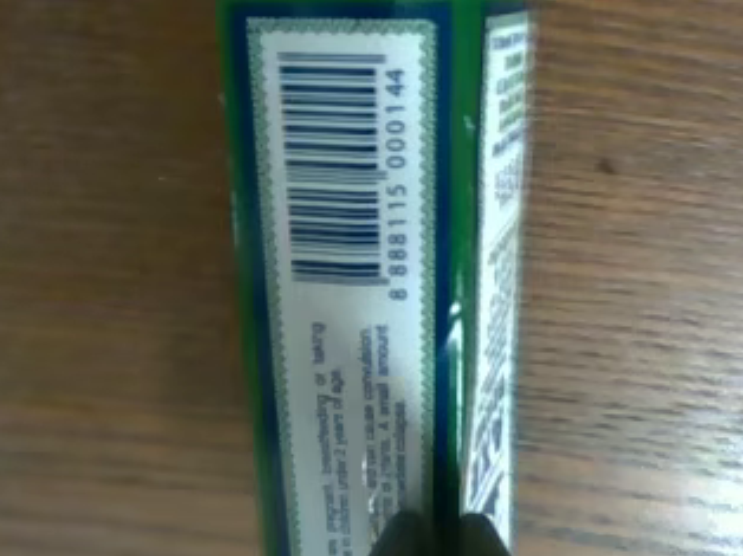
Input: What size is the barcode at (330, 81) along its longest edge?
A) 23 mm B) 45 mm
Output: A
